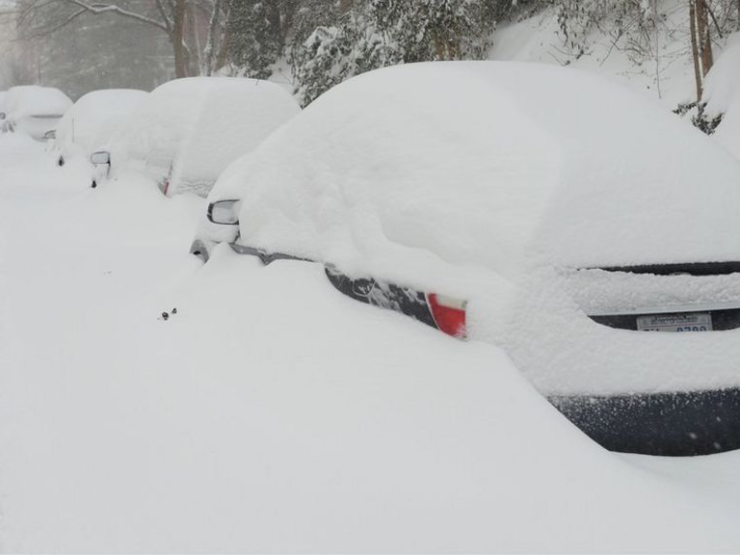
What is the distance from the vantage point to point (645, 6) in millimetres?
10421

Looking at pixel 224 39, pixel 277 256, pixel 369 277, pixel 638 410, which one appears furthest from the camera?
pixel 224 39

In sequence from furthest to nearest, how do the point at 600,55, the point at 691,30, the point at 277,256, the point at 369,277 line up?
the point at 600,55 → the point at 691,30 → the point at 277,256 → the point at 369,277

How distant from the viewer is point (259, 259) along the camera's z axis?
13.1ft

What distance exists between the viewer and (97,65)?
36.3 m

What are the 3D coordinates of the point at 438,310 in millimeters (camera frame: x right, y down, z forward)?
(252, 122, 2618)

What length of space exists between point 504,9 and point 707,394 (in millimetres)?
11967

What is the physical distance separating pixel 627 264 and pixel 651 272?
0.09 meters

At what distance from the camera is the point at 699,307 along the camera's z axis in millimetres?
2503

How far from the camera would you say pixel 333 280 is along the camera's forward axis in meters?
3.24

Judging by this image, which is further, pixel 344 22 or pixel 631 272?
pixel 344 22

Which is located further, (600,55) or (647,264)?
(600,55)

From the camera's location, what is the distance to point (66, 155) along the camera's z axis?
14308 mm

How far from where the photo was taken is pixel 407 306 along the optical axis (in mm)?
2796

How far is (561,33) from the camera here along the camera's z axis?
11723 mm

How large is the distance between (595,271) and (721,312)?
51cm

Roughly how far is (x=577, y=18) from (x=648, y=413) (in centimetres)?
1014

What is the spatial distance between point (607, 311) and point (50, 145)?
18.4 meters

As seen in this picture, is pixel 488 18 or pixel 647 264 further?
pixel 488 18

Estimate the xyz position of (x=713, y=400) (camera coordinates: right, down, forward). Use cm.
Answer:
(115, 41, 245)

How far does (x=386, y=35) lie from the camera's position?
1185 centimetres

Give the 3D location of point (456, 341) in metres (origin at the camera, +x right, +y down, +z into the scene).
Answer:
(0.31, 0.23, 2.56)

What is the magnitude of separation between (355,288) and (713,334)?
139 cm
